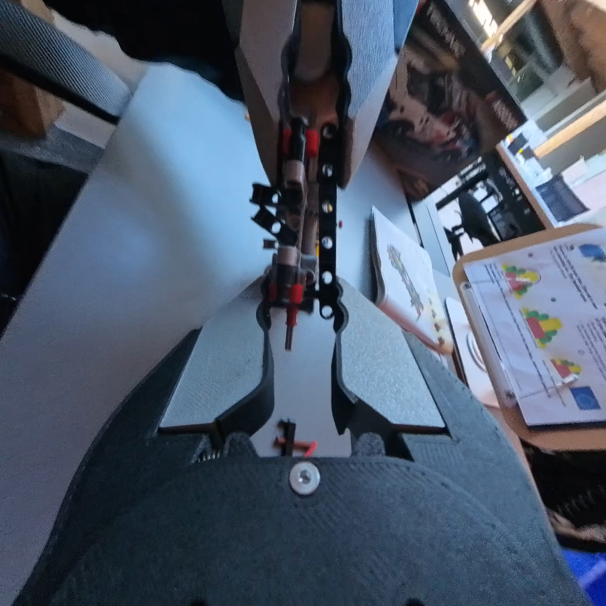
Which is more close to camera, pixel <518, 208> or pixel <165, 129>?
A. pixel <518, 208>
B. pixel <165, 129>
B
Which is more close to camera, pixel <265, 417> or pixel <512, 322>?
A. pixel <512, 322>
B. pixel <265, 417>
B
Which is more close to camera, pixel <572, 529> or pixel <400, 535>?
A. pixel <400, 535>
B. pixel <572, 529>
A
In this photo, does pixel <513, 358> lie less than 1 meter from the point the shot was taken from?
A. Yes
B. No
A
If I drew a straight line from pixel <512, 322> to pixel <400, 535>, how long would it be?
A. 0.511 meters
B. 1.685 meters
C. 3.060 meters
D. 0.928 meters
A
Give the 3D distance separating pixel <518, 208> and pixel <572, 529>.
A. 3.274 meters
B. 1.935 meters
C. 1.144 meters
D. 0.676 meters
B
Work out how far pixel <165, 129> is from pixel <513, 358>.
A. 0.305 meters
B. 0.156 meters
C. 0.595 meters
C
